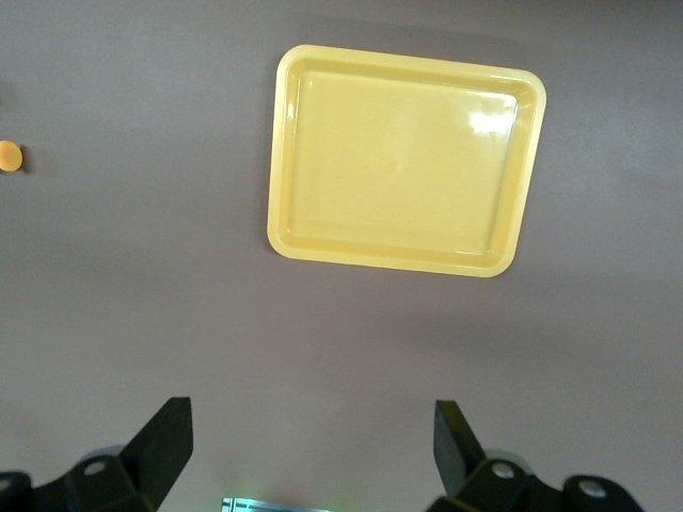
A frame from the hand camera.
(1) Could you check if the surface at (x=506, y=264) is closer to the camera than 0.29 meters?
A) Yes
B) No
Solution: B)
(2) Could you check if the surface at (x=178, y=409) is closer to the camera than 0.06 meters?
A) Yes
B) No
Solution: B)
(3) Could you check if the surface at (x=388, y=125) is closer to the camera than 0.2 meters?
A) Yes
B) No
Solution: B)
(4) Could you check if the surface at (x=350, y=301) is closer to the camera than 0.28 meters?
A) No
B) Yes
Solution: A)
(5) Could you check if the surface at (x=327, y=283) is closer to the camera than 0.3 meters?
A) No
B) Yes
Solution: A)
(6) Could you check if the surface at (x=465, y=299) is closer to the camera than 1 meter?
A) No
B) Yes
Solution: B)
